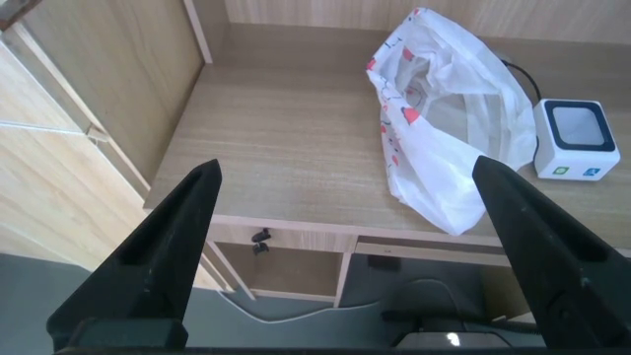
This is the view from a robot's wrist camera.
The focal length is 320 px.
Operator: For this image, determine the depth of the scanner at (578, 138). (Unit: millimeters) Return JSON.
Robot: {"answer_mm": 449}
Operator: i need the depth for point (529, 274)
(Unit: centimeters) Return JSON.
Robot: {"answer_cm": 9.5}
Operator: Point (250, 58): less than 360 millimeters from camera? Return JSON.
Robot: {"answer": false}
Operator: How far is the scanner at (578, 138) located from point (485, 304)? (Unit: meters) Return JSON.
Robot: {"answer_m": 0.735}
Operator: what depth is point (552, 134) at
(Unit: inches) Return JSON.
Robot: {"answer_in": 17.7}
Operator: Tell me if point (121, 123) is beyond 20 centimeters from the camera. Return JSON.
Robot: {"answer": true}
